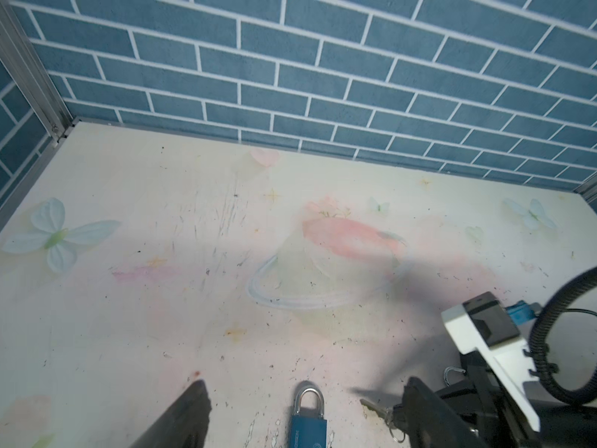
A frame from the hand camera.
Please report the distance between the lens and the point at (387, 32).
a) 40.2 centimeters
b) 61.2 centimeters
a
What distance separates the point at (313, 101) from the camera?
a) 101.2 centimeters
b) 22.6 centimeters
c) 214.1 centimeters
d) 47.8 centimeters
d
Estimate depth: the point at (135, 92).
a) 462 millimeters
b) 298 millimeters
a
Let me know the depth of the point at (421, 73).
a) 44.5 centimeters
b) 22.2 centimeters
a
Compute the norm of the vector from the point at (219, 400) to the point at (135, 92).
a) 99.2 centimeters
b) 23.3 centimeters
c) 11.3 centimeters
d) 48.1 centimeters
d
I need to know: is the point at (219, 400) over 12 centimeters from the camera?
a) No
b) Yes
b
